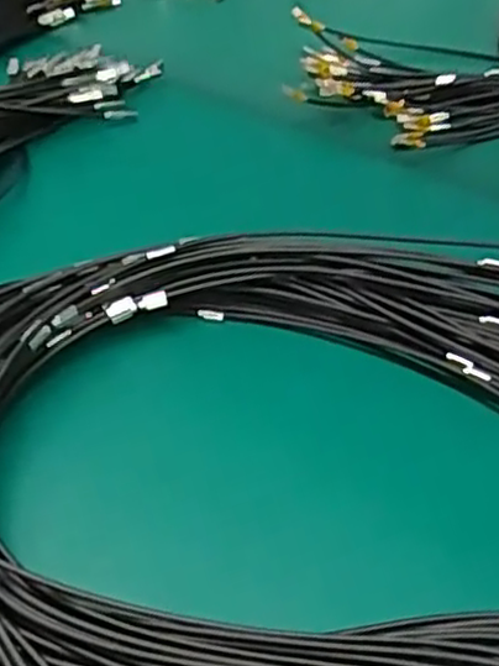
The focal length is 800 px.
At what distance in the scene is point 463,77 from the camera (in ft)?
2.407

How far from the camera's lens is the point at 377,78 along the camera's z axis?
739 mm

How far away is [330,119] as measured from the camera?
0.712 metres

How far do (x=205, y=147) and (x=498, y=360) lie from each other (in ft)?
1.242

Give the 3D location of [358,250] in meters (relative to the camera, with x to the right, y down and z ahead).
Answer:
(0.068, -0.051, 0.498)

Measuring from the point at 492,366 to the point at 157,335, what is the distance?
206 millimetres

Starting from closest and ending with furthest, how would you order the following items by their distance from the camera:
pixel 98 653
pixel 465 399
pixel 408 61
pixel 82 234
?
pixel 98 653 < pixel 465 399 < pixel 82 234 < pixel 408 61

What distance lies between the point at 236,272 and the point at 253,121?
264 mm

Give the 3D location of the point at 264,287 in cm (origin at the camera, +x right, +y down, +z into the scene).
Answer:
(1.0, -2.8, 50.8)

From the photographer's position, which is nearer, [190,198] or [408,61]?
[190,198]

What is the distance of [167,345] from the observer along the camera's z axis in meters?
0.506

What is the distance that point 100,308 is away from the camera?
1.642 feet

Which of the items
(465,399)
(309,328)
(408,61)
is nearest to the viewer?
(465,399)

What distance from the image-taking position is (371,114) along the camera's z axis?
28.04 inches

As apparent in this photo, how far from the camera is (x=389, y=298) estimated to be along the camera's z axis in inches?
18.93

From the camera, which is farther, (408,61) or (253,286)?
(408,61)

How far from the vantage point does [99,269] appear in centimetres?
50.5

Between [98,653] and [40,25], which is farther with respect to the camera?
[40,25]

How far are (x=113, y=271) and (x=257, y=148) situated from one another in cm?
25.9

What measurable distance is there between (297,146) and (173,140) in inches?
4.56

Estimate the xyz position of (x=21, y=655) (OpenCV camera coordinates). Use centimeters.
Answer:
(-9.6, 13.6, 33.7)

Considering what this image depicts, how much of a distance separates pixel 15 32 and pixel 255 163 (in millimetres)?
330

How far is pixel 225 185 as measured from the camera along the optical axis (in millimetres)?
705
